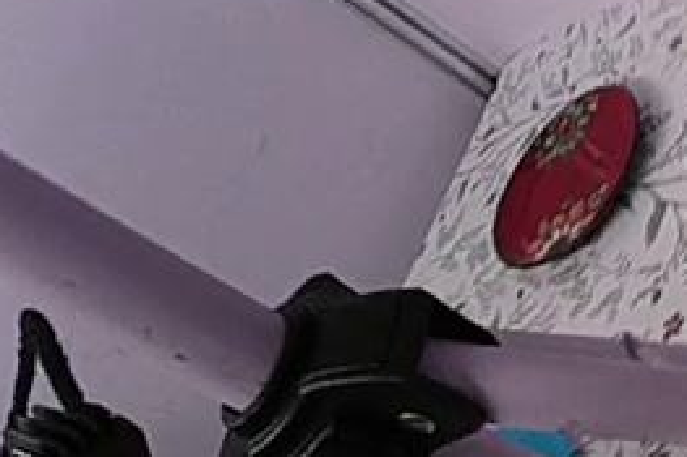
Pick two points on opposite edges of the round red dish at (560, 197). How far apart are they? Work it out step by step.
True size ≈ 15.3 cm
Edge pixels: (512, 264), (626, 93)
Apparent size = √((626 − 512)² + (264 − 93)²) = 206 px
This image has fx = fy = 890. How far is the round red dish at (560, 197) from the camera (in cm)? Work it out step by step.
Depth = focal length × true size / apparent size = 890 × 15.3 / 206 = 66.1 cm
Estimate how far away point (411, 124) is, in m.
0.95
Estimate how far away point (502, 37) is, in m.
0.91
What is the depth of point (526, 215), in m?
0.68
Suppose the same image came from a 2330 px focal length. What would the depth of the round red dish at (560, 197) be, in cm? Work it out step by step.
Depth = focal length × true size / apparent size = 2330 × 15.3 / 206 = 173.1 cm
